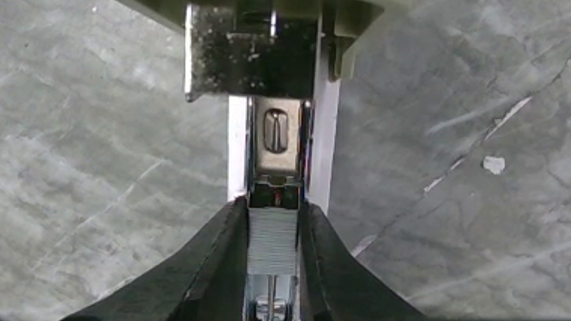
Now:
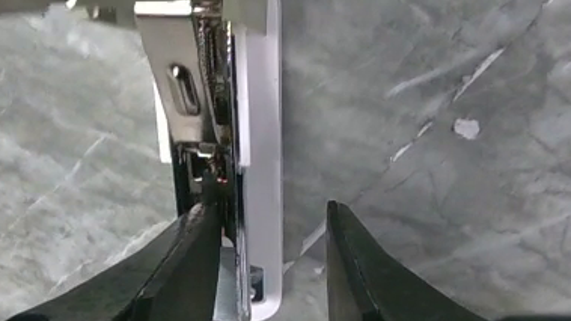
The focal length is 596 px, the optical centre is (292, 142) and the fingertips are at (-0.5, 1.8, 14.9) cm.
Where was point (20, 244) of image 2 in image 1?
[65, 260]
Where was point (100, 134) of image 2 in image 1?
[156, 160]
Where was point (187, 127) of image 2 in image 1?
[272, 162]
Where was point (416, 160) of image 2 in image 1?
[447, 191]
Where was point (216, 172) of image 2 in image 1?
[279, 201]
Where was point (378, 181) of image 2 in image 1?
[412, 208]
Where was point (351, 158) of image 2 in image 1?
[390, 188]
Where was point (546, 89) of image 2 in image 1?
[565, 133]
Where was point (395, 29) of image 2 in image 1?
[438, 76]
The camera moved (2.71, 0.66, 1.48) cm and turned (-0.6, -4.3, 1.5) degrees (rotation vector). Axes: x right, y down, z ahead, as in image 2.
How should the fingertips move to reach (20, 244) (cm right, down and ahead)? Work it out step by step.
Match in image 1: (65, 260)
Lens distortion: small
Without the rotation = (65, 260) rotated by (0.6, 4.3, -1.5) degrees = (118, 256)
Shift in x = 118 - 20 = 98 px
Pixels from centre = 118 - 292 = -174 px
Depth = (focal length × move right - pixels from centre × move ahead) / shift = (596 × 2.71 - (-174) × 1.48) / 98 = (1615.16 - (-257.52)) / 98 = 1872.68 / 98 = 19.1 cm
Right of the camera = (x - centre x) × depth / focal length = (20 - 292) × 19.1 / 596 = -8.7 cm
Down from the camera = (y - centre y) × depth / focal length = (244 - 142) × 19.1 / 596 = 3.3 cm
From the fingertips = (right, down, depth) - fingertips = (-8.7, 3.3, 19.1) - (-0.5, 1.8, 14.9) = (-8.2, 1.5, 4.2) cm
Would closing now pinch that exact spot? no
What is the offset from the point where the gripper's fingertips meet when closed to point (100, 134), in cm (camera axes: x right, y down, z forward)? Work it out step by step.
Match in image 1: (156, 160)
Lens distortion: small
Without the rotation = (156, 160) rotated by (0.6, 4.3, -1.5) degrees = (203, 156)
Shift in x = 203 - 100 = 103 px
Pixels from centre = 203 - 292 = -89 px
Depth = (focal length × move right - pixels from centre × move ahead) / shift = (596 × 2.71 - (-89) × 1.48) / 103 = (1615.16 - (-131.72)) / 103 = 1746.88 / 103 = 17.0 cm
Right of the camera = (x - centre x) × depth / focal length = (100 - 292) × 17.0 / 596 = -5.5 cm
Down from the camera = (y - centre y) × depth / focal length = (134 - 142) × 17.0 / 596 = -0.2 cm
From the fingertips = (right, down, depth) - fingertips = (-5.5, -0.2, 17.0) - (-0.5, 1.8, 14.9) = (-5.0, -2.0, 2.1) cm
Would closing now pinch that exact spot? no
